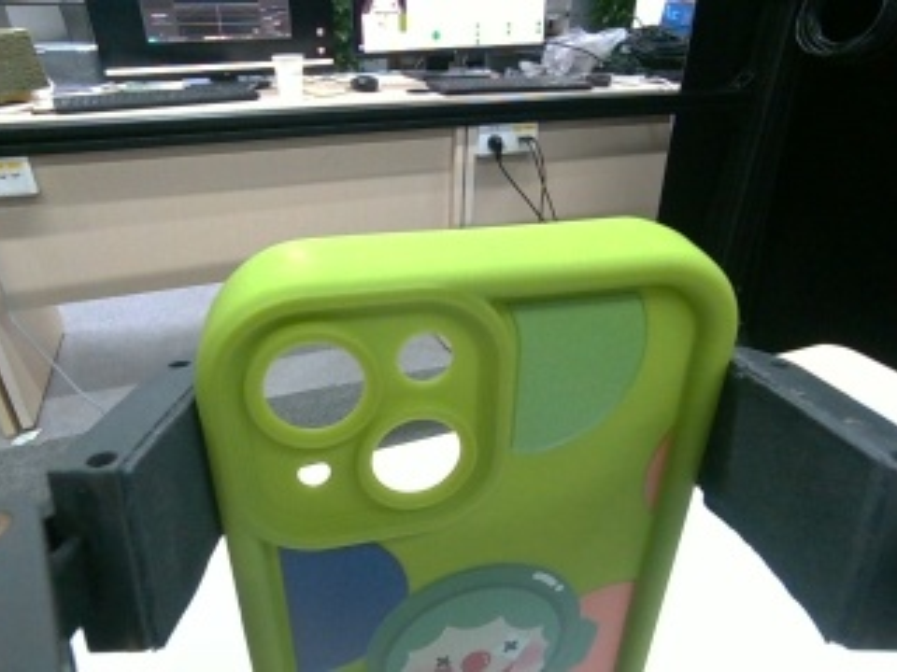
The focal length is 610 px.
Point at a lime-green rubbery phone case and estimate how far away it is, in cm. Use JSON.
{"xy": [483, 567], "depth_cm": 9.7}
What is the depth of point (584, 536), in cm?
9.8
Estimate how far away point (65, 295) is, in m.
1.48
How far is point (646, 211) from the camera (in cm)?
185.6
